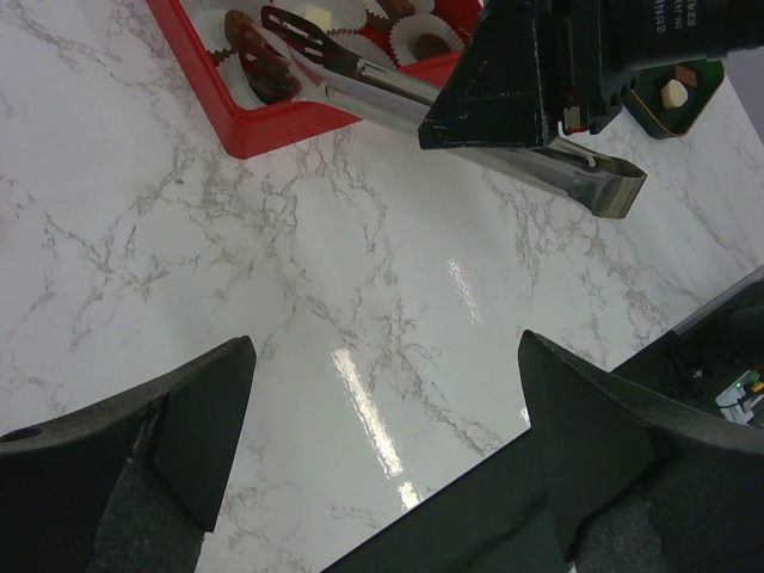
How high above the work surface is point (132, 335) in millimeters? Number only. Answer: 0
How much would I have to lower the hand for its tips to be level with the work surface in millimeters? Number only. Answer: 211
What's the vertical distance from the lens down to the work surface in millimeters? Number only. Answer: 351
